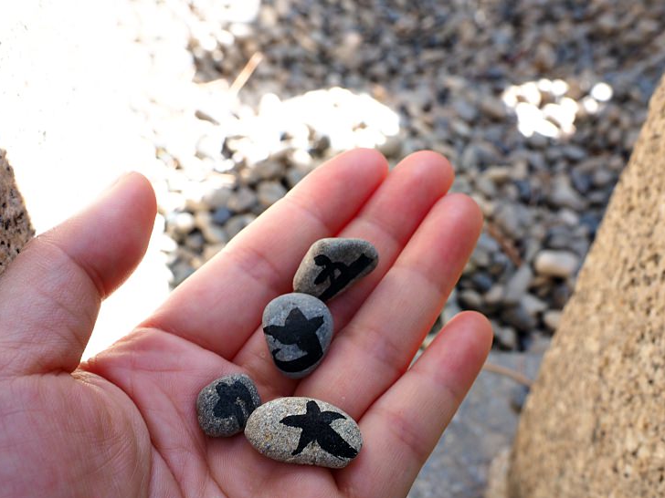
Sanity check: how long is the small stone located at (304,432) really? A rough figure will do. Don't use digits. Three centimetres.
